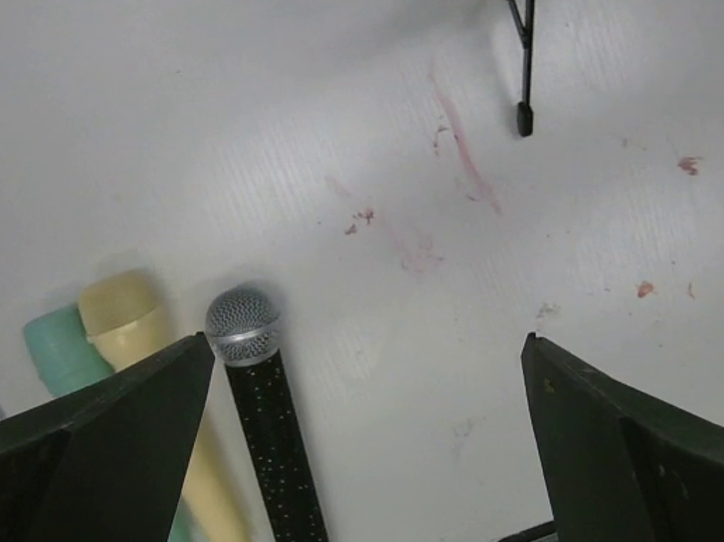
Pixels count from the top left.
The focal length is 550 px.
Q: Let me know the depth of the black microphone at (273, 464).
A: The black microphone at (273, 464) lies at roughly 15.2 inches from the camera.
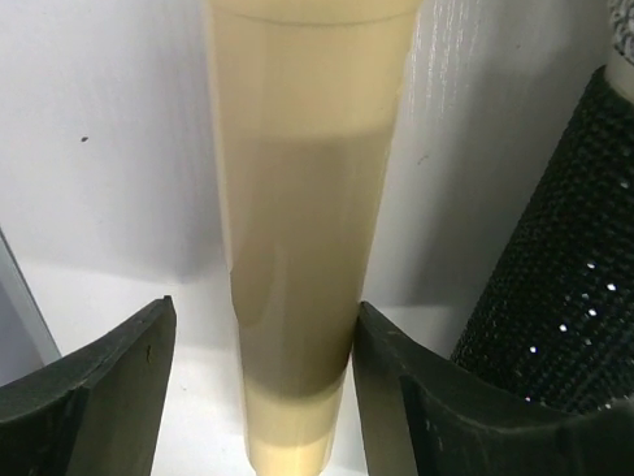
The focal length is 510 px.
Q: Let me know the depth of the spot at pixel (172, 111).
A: The spot at pixel (172, 111) lies at roughly 4.8 inches from the camera.
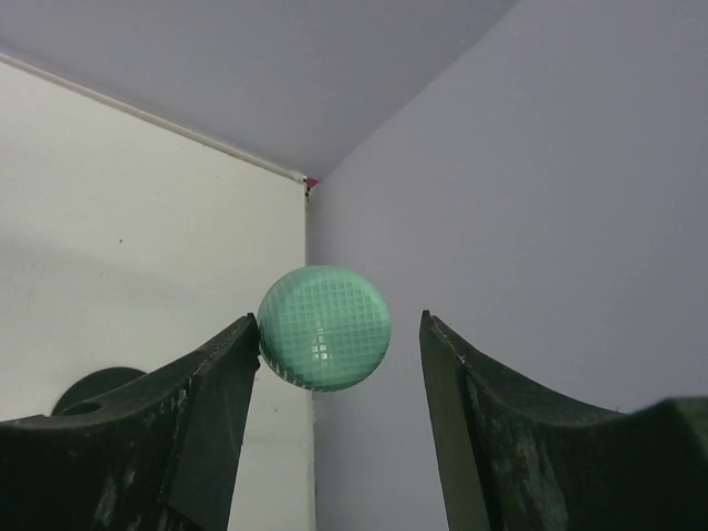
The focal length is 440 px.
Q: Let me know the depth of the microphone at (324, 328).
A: The microphone at (324, 328) lies at roughly 5.1 inches from the camera.
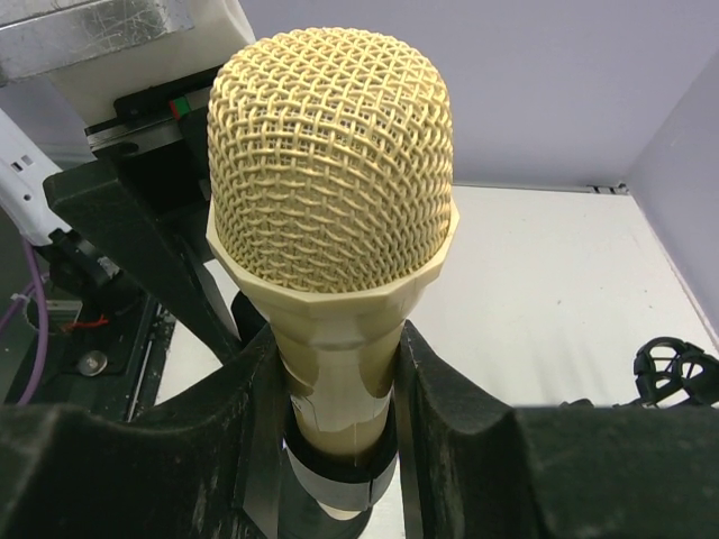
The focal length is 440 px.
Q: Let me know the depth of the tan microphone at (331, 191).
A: The tan microphone at (331, 191) lies at roughly 2.6 inches from the camera.
